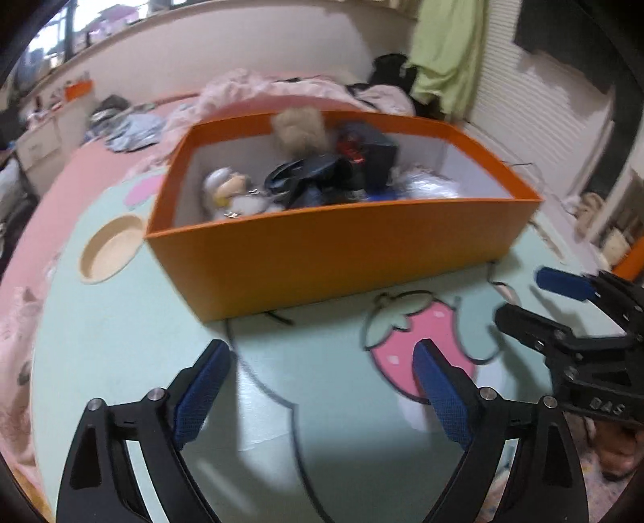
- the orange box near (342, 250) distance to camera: 10 cm
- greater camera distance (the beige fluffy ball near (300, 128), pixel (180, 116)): Pixel (180, 116)
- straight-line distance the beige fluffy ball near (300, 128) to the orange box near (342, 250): 9 cm
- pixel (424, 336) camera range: 13 cm
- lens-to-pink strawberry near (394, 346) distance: 12 cm
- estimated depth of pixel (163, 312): 12 cm
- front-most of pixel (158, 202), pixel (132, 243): Pixel (158, 202)
